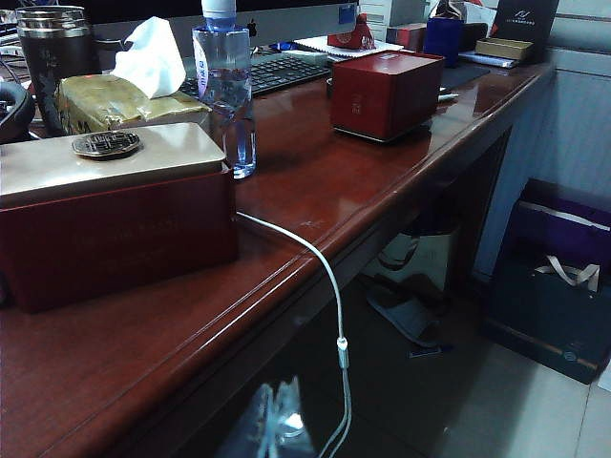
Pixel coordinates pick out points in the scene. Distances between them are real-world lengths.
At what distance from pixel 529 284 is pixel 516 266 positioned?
2.44 inches

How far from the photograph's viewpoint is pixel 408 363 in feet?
4.116

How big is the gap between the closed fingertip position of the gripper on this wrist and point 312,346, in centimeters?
124.0

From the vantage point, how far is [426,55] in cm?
65.6

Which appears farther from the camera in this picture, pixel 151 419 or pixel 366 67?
pixel 366 67

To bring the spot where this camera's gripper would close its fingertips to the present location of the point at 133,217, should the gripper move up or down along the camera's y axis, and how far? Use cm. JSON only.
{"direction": "up", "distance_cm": 4.4}

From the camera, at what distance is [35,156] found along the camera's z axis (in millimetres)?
306

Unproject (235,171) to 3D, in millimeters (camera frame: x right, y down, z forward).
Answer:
(-87, -65, 497)

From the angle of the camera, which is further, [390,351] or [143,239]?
[390,351]

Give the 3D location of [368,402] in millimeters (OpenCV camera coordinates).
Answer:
(152, 459, 1144)

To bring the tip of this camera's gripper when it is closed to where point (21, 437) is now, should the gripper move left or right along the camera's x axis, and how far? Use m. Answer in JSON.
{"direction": "left", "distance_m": 0.142}

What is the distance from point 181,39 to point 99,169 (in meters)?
0.490

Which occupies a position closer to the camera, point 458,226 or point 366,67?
point 366,67

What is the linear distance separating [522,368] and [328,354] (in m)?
0.555

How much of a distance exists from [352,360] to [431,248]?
1.371 feet

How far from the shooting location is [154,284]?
33.3 cm

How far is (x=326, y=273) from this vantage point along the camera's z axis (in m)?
0.384

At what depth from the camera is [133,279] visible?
12.77 inches

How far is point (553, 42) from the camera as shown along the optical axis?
1141 millimetres

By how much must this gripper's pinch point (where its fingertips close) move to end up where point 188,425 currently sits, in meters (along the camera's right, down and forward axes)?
(-0.069, 0.088, 0.181)

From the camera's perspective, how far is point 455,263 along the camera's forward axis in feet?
4.922

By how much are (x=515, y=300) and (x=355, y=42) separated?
0.855m

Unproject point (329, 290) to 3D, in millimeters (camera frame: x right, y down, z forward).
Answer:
(17, 58, 395)

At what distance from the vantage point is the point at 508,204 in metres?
1.367

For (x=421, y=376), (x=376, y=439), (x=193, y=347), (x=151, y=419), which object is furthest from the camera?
(x=421, y=376)

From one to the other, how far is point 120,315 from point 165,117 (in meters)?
0.200

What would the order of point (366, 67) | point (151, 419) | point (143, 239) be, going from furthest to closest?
point (366, 67), point (143, 239), point (151, 419)
